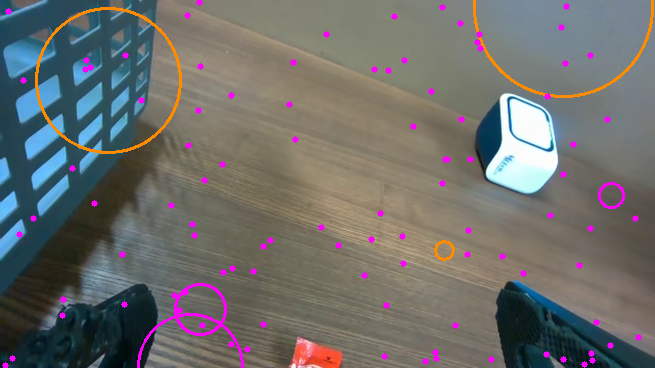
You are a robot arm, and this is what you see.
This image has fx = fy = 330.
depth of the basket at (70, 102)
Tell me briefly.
Looks like 0.170 meters.
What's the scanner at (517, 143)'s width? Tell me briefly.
0.117 meters, roughly.
